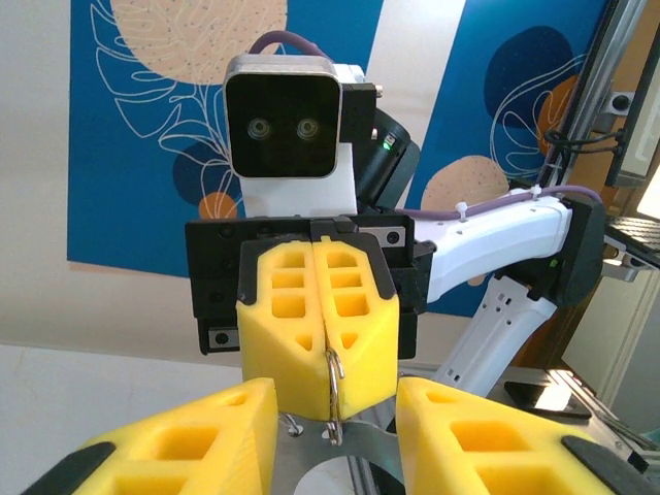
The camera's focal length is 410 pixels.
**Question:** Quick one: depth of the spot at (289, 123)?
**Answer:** 6.0 in

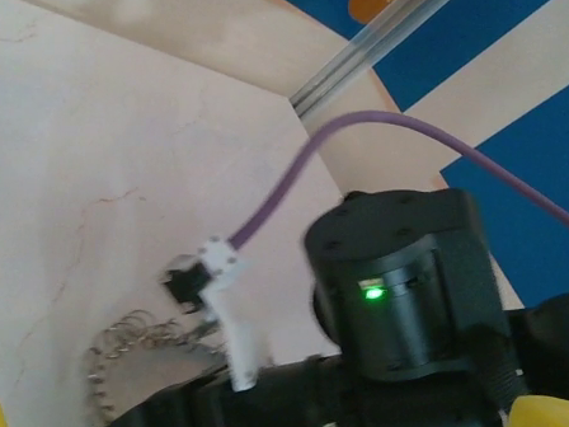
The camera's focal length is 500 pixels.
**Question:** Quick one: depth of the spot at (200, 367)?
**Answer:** 14.8 in

